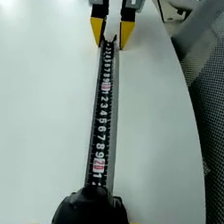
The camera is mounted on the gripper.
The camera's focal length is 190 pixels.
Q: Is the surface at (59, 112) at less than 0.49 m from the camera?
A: Yes
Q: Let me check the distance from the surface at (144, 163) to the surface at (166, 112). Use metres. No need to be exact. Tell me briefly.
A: I get 0.08 m.
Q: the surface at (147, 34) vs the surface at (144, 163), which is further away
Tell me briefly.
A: The surface at (147, 34) is further.
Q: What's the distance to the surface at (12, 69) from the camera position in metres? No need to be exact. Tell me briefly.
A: Somewhere near 0.27 m.
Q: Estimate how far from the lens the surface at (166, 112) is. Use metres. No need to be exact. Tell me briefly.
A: It's about 0.24 m away.
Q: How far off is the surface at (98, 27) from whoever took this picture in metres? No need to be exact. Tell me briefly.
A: Estimated at 0.28 m.
